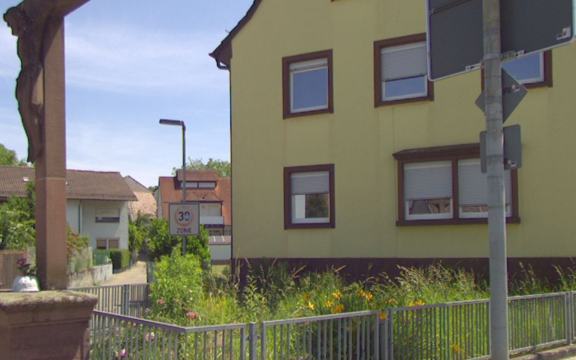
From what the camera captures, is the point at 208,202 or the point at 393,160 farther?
the point at 208,202

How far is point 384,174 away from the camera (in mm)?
15292

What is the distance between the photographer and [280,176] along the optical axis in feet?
53.3

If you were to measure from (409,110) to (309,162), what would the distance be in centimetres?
270

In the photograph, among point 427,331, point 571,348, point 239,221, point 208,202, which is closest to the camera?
point 427,331

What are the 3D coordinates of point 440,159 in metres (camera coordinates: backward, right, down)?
(-14.83, 3.50, -0.42)

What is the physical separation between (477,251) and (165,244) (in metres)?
12.6

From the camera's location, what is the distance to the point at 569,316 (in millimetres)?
8058

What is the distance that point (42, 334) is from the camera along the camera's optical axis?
44.1 ft

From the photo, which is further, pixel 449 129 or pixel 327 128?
pixel 327 128

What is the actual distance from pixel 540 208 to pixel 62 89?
11787 mm

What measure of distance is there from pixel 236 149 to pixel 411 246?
531 cm

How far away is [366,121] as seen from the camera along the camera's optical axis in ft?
51.0

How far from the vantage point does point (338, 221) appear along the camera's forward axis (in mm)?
15555

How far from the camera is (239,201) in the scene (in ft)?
54.5

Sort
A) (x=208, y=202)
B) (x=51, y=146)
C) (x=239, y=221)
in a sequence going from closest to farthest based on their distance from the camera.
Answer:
(x=51, y=146) < (x=239, y=221) < (x=208, y=202)

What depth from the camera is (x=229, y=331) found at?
9884 millimetres

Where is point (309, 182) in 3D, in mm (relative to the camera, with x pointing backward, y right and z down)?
(-16111, 511, 81)

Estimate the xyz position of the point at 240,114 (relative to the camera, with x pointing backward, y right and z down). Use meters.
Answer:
(-16.84, -1.35, -1.73)

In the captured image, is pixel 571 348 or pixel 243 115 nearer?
pixel 571 348

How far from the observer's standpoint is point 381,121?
1543cm

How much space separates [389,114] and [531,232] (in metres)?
4.09

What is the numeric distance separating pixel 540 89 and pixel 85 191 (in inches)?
1855
